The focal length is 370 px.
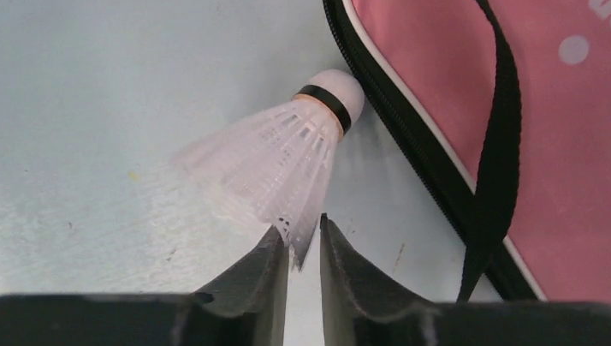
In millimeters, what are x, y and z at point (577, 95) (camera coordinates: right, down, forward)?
(104, -30, 140)

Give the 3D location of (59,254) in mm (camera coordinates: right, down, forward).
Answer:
(-123, 41, 182)

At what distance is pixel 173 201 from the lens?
17.8cm

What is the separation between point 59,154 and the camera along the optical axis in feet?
0.573

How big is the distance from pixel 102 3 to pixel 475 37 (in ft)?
0.516

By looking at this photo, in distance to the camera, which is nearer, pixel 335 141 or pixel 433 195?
pixel 335 141

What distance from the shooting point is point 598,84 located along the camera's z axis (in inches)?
5.43

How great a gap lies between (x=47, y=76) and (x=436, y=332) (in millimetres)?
198

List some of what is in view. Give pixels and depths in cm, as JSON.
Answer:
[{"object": "shuttlecock", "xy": [288, 162], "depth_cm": 14.2}, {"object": "pink cover", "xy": [575, 150], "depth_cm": 14.4}]

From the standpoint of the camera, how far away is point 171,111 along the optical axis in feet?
0.563

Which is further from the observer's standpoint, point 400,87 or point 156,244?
point 156,244

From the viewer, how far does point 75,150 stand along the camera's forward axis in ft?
0.572

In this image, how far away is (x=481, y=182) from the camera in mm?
151

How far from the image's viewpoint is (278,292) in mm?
84

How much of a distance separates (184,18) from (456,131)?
0.416 ft

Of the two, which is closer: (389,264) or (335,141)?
(335,141)

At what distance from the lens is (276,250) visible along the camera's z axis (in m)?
0.105

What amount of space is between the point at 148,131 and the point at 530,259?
7.19 inches
